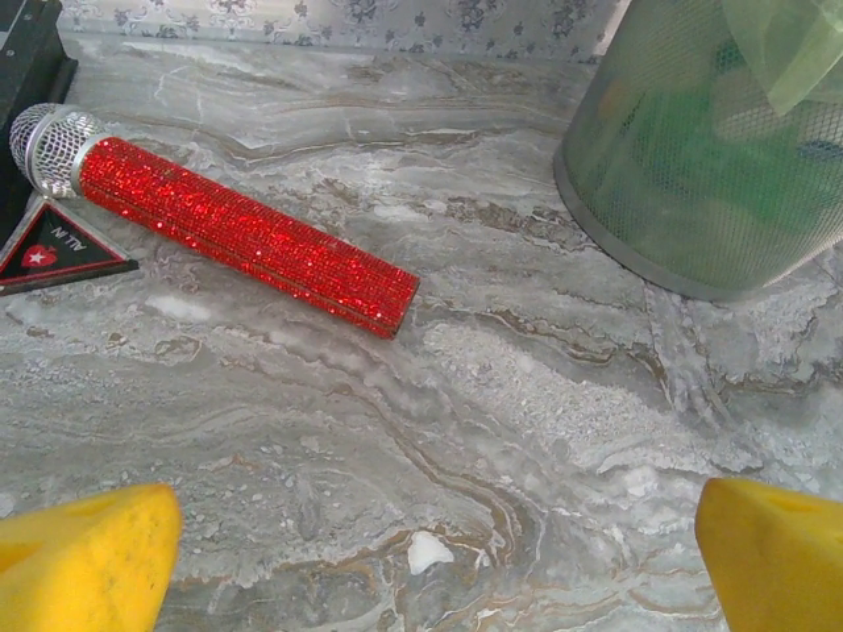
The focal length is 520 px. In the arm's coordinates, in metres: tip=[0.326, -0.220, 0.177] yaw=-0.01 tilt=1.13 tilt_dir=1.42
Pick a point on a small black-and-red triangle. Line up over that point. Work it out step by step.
Small black-and-red triangle: pixel (54, 250)
Going straight down, the gripper lands at: (328, 624)
Offset right in the image ≈ -0.164 m
Offset up in the image ≈ 0.160 m
Image right, in the arm's axes = (cos(yaw), sin(yaw)) = (cos(-0.01), sin(-0.01)) = (1.000, -0.010)
Image up, in the arm's axes = (-sin(yaw), cos(yaw)) = (0.010, 1.000)
Move = offset right × image right + offset up × image up = -0.164 × (1.000, -0.010) + 0.160 × (0.010, 1.000) = (-0.162, 0.162) m
New position = tip + move = (0.326, -0.220) + (-0.162, 0.162) = (0.164, -0.058) m
Distance to move = √((-0.162)² + 0.162²) = 0.229 m
Already lined up (within 0.02 m)? 0.229 ≥ 0.02, so no
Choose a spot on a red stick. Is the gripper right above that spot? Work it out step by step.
Red stick: pixel (237, 235)
Going straight down, the gripper lands at: (328, 624)
Offset right in the image ≈ -0.073 m
Offset up in the image ≈ 0.169 m
Image right, in the arm's axes = (cos(yaw), sin(yaw)) = (cos(-0.01), sin(-0.01)) = (1.000, -0.010)
Image up, in the arm's axes = (-sin(yaw), cos(yaw)) = (0.010, 1.000)
Move = offset right × image right + offset up × image up = -0.073 × (1.000, -0.010) + 0.169 × (0.010, 1.000) = (-0.071, 0.170) m
New position = tip + move = (0.326, -0.220) + (-0.071, 0.170) = (0.255, -0.050) m
Distance to move = √((-0.071)² + 0.170²) = 0.184 m
Lined up (within 0.02 m)? 0.184 ≥ 0.02, so no
